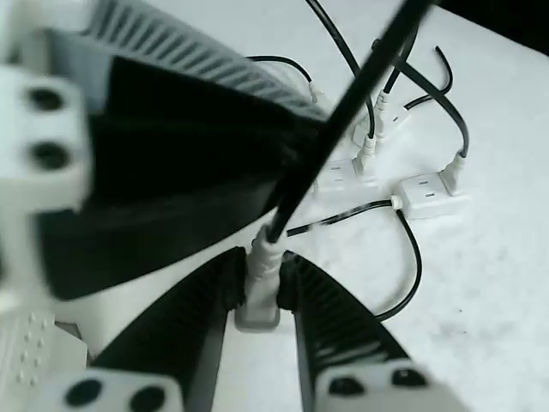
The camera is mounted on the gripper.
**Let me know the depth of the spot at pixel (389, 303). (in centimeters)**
Its depth is about 26.7 centimeters.

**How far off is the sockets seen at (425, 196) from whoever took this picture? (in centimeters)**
Roughly 30.0 centimeters from the viewpoint.

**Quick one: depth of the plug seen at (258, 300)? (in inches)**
5.1 inches, roughly.

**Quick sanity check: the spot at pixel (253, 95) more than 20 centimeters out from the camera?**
No

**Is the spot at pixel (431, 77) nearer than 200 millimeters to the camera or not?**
No

